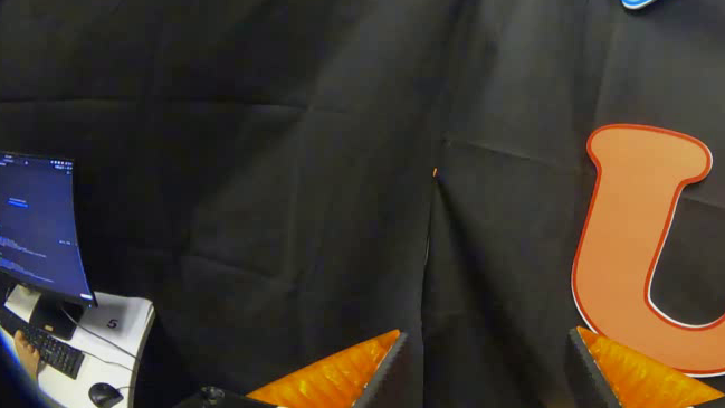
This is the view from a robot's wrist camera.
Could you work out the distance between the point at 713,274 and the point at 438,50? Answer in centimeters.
56.0 centimeters
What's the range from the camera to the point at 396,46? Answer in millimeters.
555 millimeters
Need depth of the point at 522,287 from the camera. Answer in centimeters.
43.7 centimeters
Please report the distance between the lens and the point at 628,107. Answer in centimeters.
30.0 centimeters
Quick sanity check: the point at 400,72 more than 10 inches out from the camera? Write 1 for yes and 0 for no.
1
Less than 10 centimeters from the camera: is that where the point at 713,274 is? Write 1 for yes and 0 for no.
0
